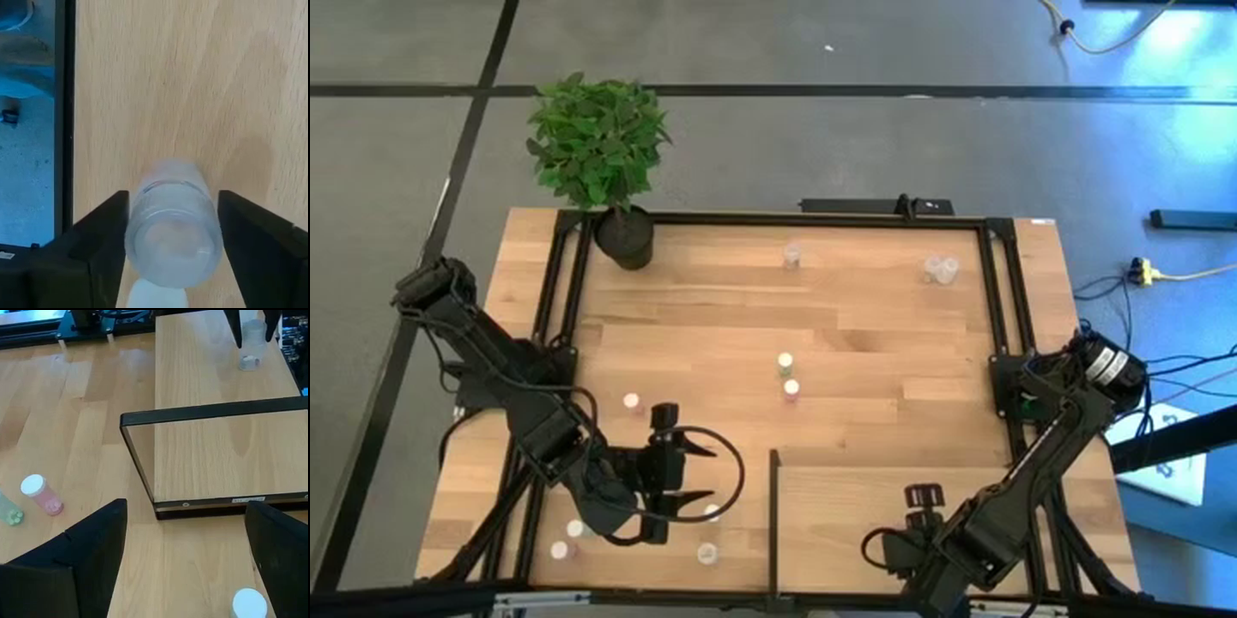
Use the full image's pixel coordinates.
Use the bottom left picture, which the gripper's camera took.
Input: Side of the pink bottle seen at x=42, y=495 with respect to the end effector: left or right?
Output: left
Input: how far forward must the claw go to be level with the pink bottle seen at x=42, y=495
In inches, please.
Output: 7.6 inches
